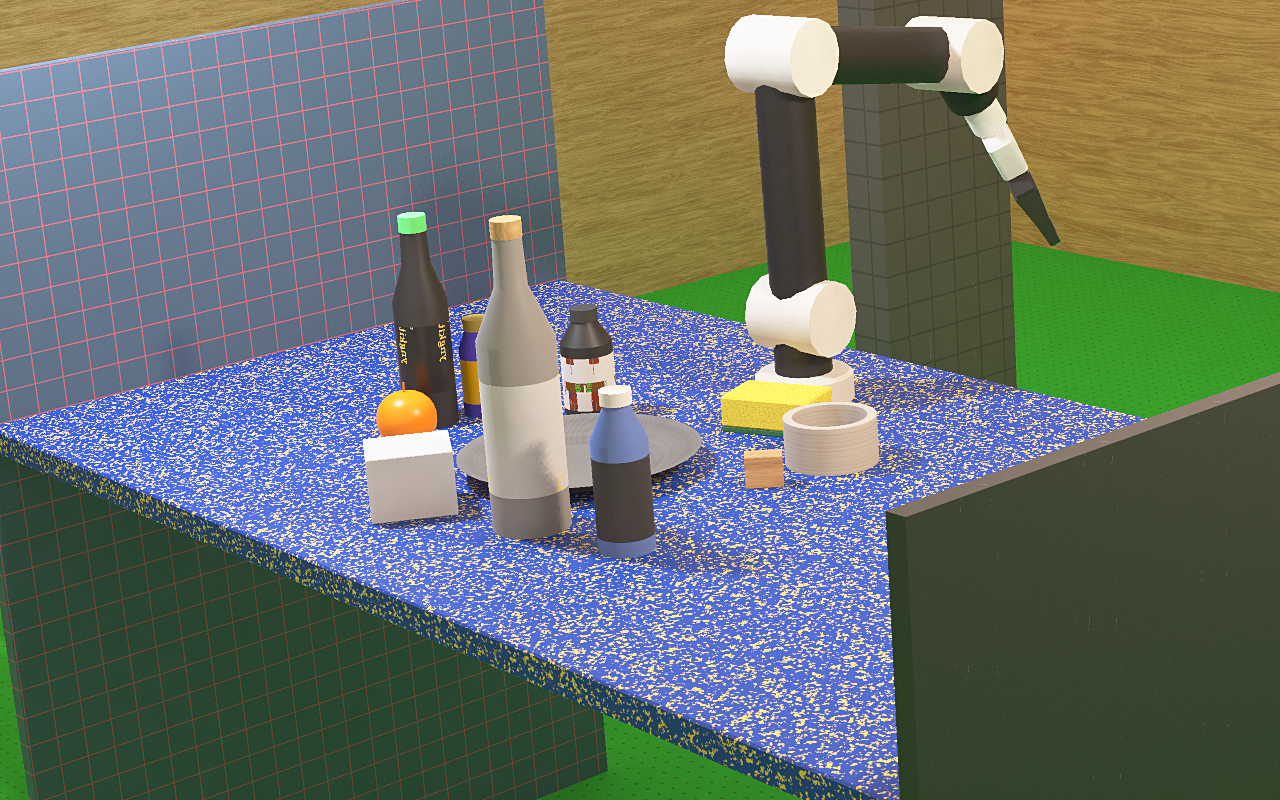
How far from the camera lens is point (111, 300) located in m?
3.132

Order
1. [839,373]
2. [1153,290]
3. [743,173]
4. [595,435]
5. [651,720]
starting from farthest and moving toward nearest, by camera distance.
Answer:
[743,173] > [1153,290] > [839,373] > [595,435] > [651,720]

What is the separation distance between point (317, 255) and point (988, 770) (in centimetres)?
156.0

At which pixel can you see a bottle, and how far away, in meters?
(520, 399), 2.519 meters

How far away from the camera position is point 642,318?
331.5cm

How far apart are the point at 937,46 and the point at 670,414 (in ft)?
1.618

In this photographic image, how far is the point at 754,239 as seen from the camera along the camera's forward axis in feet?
21.245

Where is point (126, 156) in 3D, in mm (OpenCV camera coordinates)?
(-589, -279, 3112)

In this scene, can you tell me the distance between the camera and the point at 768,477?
8.691 ft

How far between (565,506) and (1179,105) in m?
3.740

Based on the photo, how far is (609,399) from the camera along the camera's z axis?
245.7cm

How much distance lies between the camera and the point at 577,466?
2750mm

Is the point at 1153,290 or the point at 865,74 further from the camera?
the point at 1153,290

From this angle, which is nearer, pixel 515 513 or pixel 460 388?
pixel 515 513

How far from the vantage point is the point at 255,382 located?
3164mm

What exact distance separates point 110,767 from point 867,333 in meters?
1.322

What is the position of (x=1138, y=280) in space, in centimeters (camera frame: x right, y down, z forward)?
(112.0, -26.8, 609.0)

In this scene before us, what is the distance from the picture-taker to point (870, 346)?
3.969m
